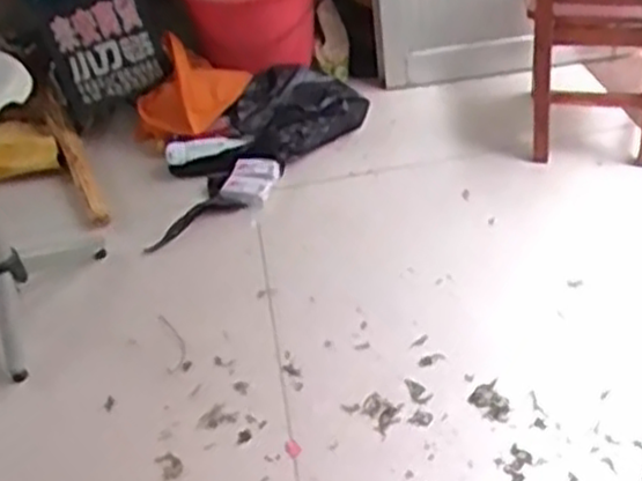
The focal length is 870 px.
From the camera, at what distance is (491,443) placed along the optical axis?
3.956 feet

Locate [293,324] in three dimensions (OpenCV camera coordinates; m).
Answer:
(-0.046, 0.139, 1.446)

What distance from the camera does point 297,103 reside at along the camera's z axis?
193.9 centimetres

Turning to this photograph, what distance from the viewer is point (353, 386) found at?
131.3 cm

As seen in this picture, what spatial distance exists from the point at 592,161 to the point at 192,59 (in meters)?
0.952

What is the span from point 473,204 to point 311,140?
408mm

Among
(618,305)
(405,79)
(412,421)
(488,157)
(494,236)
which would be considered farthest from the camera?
(405,79)

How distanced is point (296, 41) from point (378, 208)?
598 millimetres

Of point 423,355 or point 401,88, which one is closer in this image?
point 423,355

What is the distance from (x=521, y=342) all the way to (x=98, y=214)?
35.49 inches

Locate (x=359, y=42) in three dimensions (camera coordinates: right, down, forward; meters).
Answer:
(0.098, -0.509, 2.231)

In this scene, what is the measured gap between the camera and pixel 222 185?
5.740 feet

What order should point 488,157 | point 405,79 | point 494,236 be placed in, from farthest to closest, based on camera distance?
point 405,79, point 488,157, point 494,236

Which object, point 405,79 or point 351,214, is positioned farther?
point 405,79

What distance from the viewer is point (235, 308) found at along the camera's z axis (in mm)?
1495

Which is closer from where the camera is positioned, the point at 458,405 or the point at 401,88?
the point at 458,405

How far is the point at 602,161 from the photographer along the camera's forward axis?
176.3cm

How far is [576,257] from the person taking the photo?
4.930 feet

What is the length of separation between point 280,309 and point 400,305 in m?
0.207

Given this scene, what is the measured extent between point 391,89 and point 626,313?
0.894 metres

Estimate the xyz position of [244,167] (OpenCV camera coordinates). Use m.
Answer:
(-0.156, -0.151, 1.795)

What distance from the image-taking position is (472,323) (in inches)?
54.87

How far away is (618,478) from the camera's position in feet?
3.700
